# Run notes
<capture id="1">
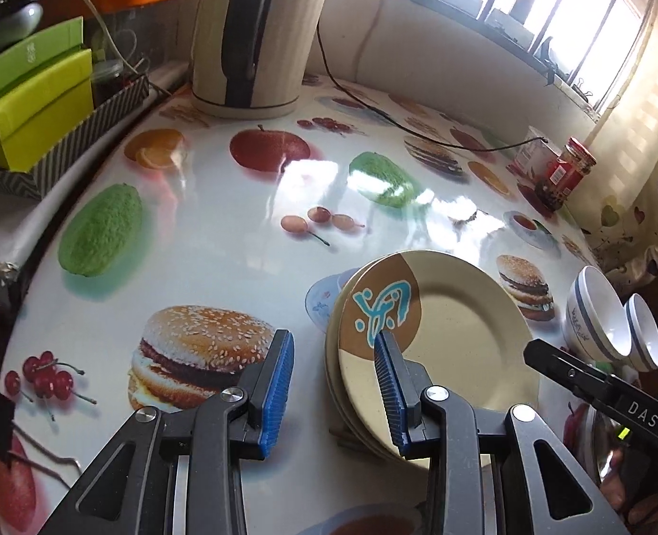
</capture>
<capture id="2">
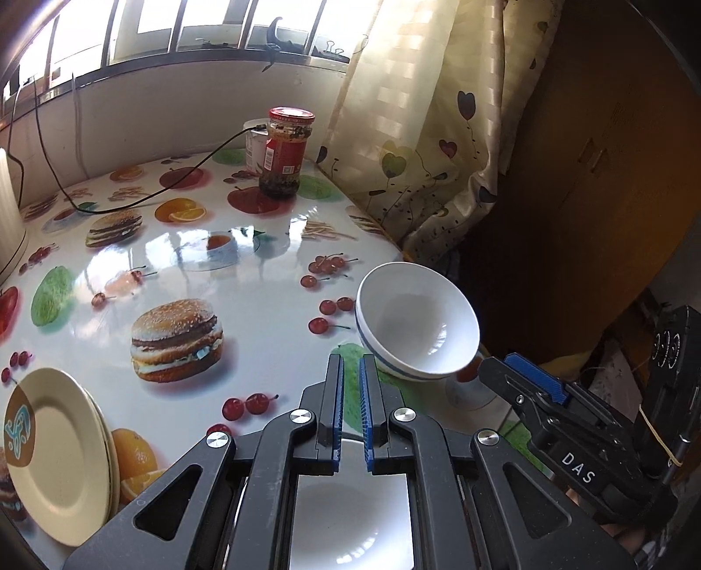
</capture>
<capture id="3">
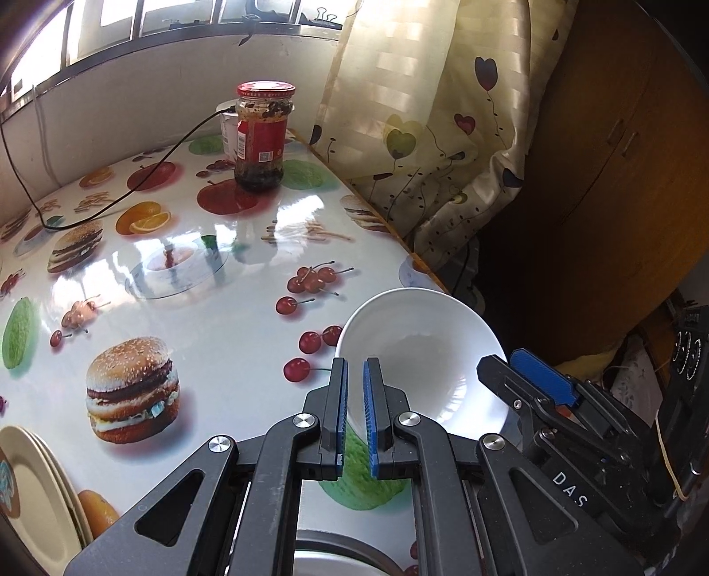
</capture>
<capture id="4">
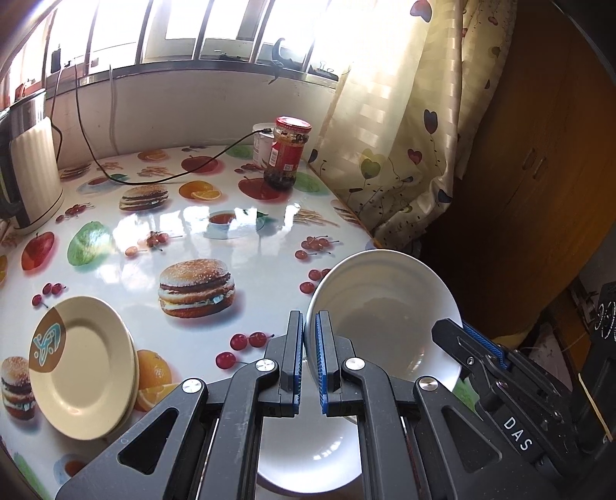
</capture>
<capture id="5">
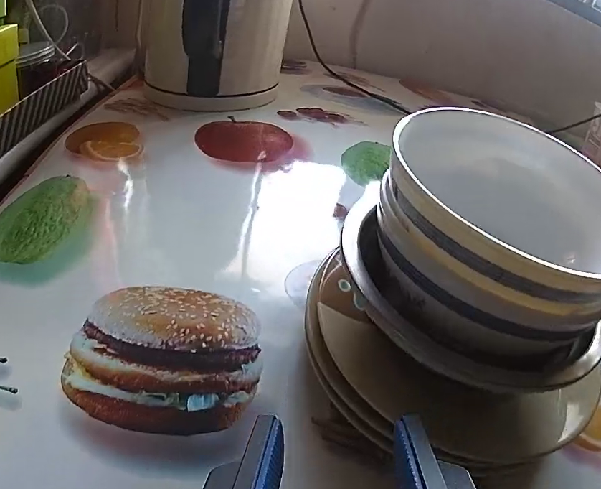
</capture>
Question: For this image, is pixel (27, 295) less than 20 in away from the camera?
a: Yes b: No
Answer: a

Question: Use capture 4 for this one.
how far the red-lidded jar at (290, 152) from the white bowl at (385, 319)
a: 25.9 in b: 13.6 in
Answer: b

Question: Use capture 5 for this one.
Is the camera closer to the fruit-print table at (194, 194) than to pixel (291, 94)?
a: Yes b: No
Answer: a

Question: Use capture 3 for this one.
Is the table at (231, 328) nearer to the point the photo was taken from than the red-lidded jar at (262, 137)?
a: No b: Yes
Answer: b

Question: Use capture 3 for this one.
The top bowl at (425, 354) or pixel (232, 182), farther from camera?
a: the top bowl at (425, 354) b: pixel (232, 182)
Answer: b

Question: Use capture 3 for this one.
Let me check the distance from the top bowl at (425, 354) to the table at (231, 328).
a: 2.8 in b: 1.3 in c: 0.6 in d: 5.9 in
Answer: d

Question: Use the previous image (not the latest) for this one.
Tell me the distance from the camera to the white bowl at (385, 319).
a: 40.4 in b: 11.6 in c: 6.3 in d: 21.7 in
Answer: c

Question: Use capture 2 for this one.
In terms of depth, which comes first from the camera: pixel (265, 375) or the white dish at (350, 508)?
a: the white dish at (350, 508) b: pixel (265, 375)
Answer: a

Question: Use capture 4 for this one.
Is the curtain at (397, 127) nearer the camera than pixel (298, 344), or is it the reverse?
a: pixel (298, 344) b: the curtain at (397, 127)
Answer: a

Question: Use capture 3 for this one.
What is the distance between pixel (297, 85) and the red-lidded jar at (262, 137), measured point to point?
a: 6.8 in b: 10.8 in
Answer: b

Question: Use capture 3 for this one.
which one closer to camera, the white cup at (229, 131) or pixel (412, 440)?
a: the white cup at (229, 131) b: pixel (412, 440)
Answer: b

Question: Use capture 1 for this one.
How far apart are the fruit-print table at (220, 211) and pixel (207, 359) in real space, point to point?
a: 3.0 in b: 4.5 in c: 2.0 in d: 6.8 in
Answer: b

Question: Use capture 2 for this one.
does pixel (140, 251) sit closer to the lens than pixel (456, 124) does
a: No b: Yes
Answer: b

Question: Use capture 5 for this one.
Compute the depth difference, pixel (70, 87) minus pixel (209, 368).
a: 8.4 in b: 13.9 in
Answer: a

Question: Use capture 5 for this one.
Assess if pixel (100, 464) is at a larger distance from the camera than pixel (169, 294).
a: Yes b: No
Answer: b

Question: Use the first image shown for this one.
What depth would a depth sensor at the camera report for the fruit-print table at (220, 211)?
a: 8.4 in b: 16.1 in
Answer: a

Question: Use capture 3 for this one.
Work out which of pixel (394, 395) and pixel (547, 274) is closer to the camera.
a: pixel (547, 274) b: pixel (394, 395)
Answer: b

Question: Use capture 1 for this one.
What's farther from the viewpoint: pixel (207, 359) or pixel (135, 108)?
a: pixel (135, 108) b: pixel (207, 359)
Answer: a

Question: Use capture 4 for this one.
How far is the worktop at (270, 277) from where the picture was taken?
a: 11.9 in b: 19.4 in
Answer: a

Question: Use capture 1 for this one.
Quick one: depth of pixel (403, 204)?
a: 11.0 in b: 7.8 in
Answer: a

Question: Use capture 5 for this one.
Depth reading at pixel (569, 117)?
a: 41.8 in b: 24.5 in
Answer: b

